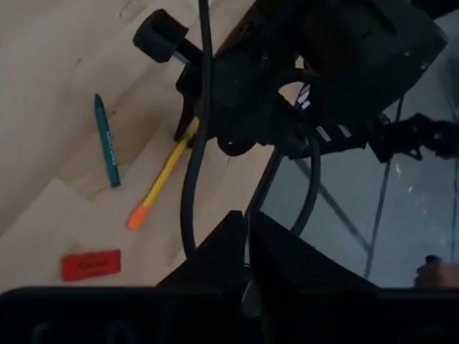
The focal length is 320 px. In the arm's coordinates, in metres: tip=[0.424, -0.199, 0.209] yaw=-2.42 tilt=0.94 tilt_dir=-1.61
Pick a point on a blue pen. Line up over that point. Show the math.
Blue pen: at (98, 105)
Going straight down, the gripper lands at: (59, 245)
Error right in the image ≈ 0.014 m
Error up in the image ≈ 0.128 m
Image right, in the arm's axes = (cos(yaw), sin(yaw)) = (cos(-2.42), sin(-2.42)) = (-0.751, -0.661)
Image up, in the arm's axes = (-sin(yaw), cos(yaw)) = (0.661, -0.751)
Move = error right × image right + error up × image up = 0.014 × (-0.751, -0.661) + 0.128 × (0.661, -0.751) = (0.074, -0.105) m
New position = tip + move = (0.424, -0.199) + (0.074, -0.105) = (0.498, -0.304) m
Length of the move = √(0.074² + (-0.105)²) = 0.128 m
Lined up to begin with (within 0.02 m)? 0.128 ≥ 0.02, so no
